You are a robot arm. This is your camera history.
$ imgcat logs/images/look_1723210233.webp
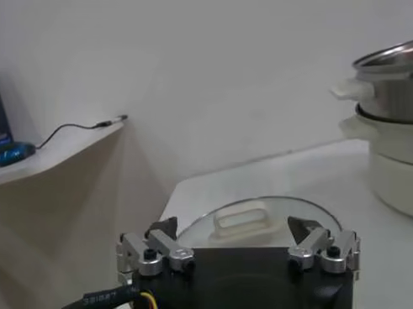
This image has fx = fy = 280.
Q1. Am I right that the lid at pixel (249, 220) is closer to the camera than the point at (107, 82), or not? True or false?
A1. True

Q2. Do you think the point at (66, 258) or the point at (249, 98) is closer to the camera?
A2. The point at (249, 98)

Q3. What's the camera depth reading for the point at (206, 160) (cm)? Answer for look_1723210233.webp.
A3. Around 78.2 cm

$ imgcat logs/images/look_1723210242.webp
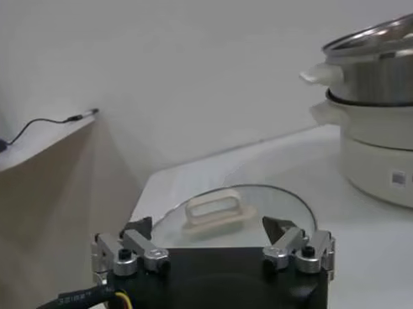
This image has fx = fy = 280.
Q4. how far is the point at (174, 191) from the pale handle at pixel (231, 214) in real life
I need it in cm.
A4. Around 23.8 cm

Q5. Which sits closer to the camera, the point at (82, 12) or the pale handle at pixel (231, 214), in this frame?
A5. The pale handle at pixel (231, 214)

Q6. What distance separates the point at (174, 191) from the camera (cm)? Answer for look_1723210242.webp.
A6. Around 63.1 cm

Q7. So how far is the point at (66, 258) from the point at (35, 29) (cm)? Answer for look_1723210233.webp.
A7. Around 71.1 cm

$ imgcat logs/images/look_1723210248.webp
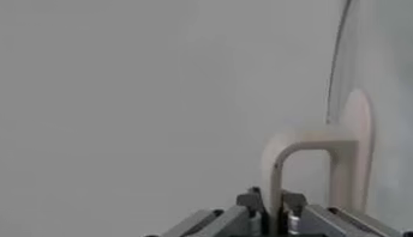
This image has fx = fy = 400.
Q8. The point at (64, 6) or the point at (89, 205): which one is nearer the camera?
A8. The point at (64, 6)

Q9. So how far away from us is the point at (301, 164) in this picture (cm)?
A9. Around 56.7 cm

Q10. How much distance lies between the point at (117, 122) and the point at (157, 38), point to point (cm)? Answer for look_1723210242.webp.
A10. Around 24.6 cm

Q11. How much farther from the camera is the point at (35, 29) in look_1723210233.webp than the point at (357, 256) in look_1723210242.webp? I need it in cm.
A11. 40.2 cm

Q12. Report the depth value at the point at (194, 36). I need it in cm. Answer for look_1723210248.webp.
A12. Around 52.5 cm

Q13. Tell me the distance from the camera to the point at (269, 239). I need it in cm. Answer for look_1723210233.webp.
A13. Around 41.9 cm

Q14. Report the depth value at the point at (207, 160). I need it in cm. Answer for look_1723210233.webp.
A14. Around 78.1 cm

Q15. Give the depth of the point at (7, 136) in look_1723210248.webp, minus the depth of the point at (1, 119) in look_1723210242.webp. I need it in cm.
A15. -17.8 cm

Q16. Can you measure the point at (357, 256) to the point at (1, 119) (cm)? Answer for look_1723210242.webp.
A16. Around 90.6 cm

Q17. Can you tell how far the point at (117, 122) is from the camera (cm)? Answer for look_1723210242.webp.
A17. Around 75.4 cm

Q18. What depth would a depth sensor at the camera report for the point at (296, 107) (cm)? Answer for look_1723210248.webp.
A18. Around 54.3 cm

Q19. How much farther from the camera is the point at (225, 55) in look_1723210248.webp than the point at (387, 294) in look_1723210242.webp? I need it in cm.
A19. 25.1 cm

